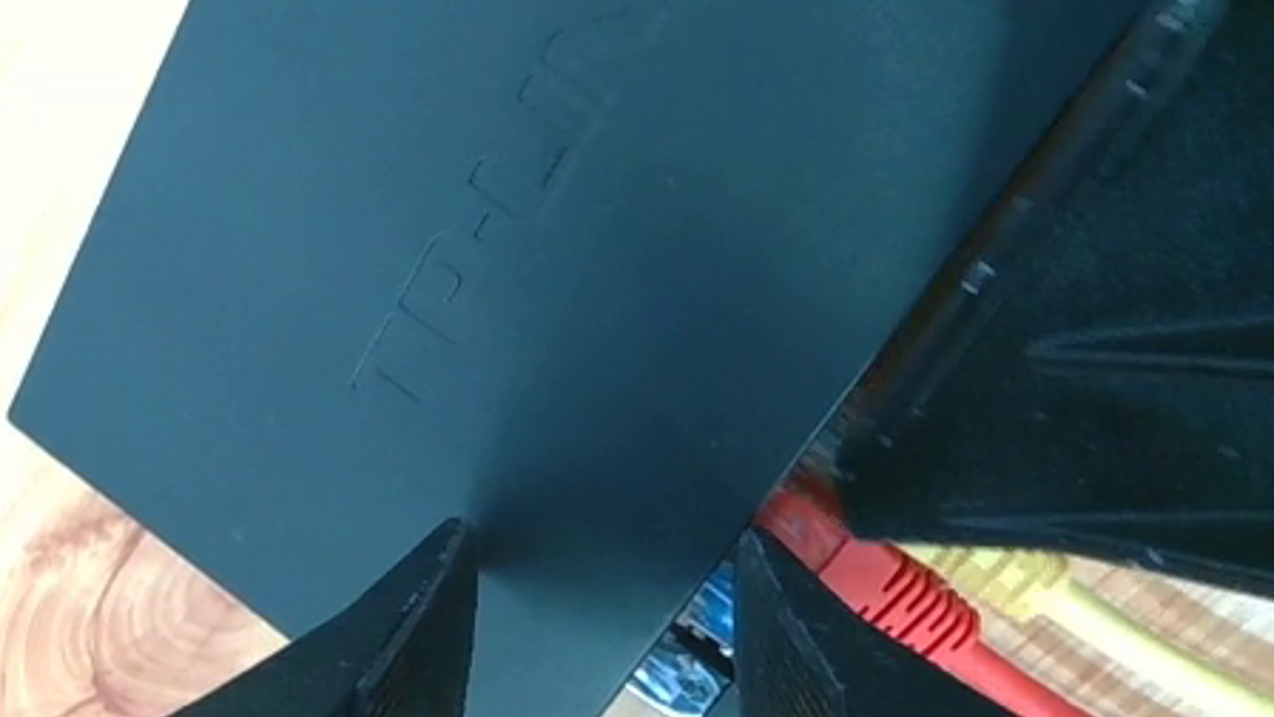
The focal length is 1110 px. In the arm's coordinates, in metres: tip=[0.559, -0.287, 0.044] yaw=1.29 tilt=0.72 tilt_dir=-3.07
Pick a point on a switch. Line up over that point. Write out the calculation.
Switch: pixel (536, 103)
Going straight down, the gripper lands at: (602, 547)
Error right in the image ≈ -0.007 m
Error up in the image ≈ 0.057 m
Image right, in the arm's axes = (cos(yaw), sin(yaw)) = (cos(1.29), sin(1.29)) = (0.277, 0.961)
Image up, in the arm's axes = (-sin(yaw), cos(yaw)) = (-0.961, 0.277)
Move = error right · image right + error up · image up = -0.007 · (0.277, 0.961) + 0.057 · (-0.961, 0.277) = (-0.057, 0.009) m
Target = tip + move = (0.559, -0.287) + (-0.057, 0.009) = (0.502, -0.278) m
Distance to move = √((-0.057)² + 0.009²) = 0.058 m
Already lined up (within 0.02 m)? 0.058 ≥ 0.02, so no
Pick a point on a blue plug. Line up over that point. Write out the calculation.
Blue plug: pixel (706, 618)
Going straight down, the gripper lands at: (602, 547)
Error right in the image ≈ 0.013 m
Error up in the image ≈ -0.012 m
Image right, in the arm's axes = (cos(yaw), sin(yaw)) = (cos(1.29), sin(1.29)) = (0.277, 0.961)
Image up, in the arm's axes = (-sin(yaw), cos(yaw)) = (-0.961, 0.277)
Move = error right · image right + error up · image up = 0.013 · (0.277, 0.961) + (-0.012) · (-0.961, 0.277) = (0.015, 0.009) m
Target = tip + move = (0.559, -0.287) + (0.015, 0.009) = (0.574, -0.278) m
Distance to move = √(0.015² + 0.009²) = 0.017 m
Already lined up (within 0.02 m)? 0.017 < 0.02, so yes
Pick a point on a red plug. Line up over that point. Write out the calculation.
Red plug: pixel (871, 570)
Going straight down, the gripper lands at: (602, 547)
Error right in the image ≈ 0.035 m
Error up in the image ≈ -0.002 m
Image right, in the arm's axes = (cos(yaw), sin(yaw)) = (cos(1.29), sin(1.29)) = (0.277, 0.961)
Image up, in the arm's axes = (-sin(yaw), cos(yaw)) = (-0.961, 0.277)
Move = error right · image right + error up · image up = 0.035 · (0.277, 0.961) + (-0.002) · (-0.961, 0.277) = (0.012, 0.033) m
Target = tip + move = (0.559, -0.287) + (0.012, 0.033) = (0.571, -0.254) m
Distance to move = √(0.012² + 0.033²) = 0.035 m
Already lined up (within 0.02 m)? 0.035 ≥ 0.02, so no
